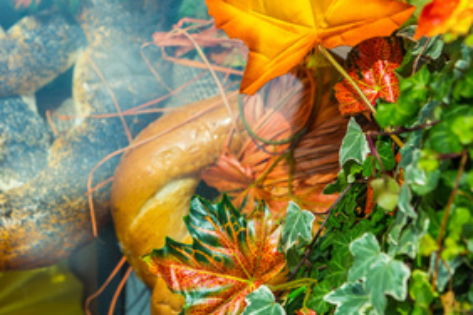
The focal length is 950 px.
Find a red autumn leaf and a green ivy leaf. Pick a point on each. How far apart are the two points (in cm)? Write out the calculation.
Red autumn leaf: at (220, 258), depth ≈ 55.8 cm
Green ivy leaf: at (296, 233), depth ≈ 54.0 cm
Offset across the image ≈ 4.6 cm
Depth offset = 55.8 − 54.0 = 1.8 cm
Straight-line distance = √(offset across the image² + depth offset²) = √(4.6² + 1.8²) = 4.9 cm
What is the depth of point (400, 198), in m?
0.462
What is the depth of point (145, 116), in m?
0.650
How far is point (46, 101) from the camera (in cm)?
66.3
